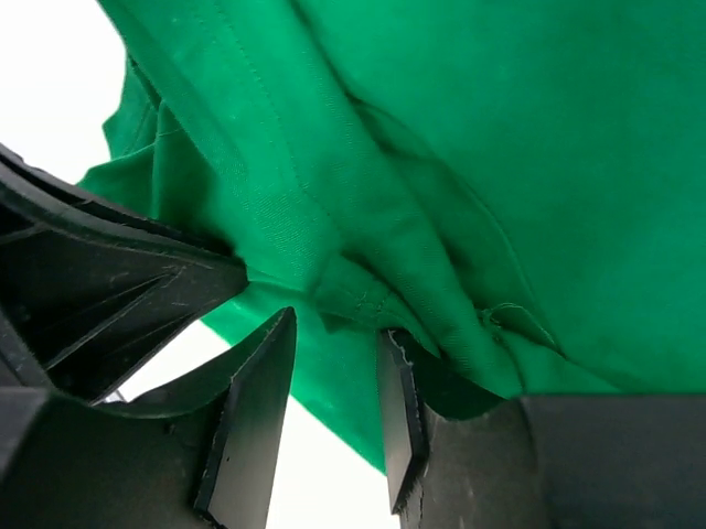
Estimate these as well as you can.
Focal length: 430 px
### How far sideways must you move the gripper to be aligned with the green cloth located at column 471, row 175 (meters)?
right 0.036

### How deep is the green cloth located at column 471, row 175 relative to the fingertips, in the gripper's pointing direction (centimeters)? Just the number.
0.7

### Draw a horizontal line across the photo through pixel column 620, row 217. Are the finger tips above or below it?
below

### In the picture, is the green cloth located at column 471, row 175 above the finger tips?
yes

